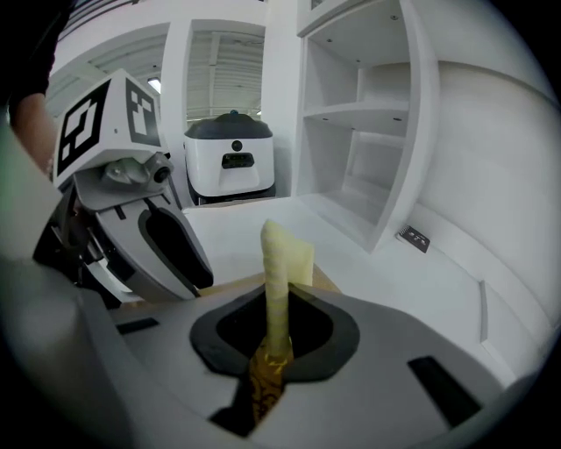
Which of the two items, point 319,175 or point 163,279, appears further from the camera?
point 319,175

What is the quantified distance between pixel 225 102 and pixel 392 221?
17.360 feet

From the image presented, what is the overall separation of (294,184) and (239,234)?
238 millimetres

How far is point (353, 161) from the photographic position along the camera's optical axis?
44.0 cm

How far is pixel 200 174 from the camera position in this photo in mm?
588

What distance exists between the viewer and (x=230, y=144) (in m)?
0.570

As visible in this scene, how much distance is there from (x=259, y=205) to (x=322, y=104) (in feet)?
1.128

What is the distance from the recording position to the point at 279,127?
912mm

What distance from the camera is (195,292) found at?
8.6 centimetres

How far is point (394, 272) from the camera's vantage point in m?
0.181

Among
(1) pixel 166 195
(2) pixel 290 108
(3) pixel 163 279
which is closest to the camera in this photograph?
(3) pixel 163 279

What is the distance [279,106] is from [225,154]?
2.225 feet

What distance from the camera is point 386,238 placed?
8.88 inches

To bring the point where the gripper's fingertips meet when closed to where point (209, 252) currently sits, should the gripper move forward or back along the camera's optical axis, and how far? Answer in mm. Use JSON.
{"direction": "forward", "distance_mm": 108}

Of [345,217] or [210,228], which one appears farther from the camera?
[345,217]

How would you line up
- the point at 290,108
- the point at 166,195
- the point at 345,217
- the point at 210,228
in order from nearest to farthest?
the point at 166,195
the point at 210,228
the point at 345,217
the point at 290,108

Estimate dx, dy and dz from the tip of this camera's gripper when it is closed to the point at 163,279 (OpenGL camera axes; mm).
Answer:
(-71, 13, 39)

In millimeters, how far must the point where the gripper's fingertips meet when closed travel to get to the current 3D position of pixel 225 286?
50

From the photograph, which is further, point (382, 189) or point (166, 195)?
point (382, 189)

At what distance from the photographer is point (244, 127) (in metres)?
0.573

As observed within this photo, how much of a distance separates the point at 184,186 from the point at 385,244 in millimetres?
1512

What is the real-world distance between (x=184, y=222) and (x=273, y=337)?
0.474ft

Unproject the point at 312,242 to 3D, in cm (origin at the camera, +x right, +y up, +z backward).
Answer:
(6.2, -4.3, -24.9)

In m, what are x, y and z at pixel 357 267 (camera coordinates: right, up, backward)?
(0.128, -0.079, -0.195)

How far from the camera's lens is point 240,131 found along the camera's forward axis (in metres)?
0.567

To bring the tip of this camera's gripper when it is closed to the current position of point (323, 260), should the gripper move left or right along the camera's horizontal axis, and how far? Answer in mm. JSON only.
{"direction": "right", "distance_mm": 79}

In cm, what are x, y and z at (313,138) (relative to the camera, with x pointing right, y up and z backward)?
(9.5, 23.5, -33.6)
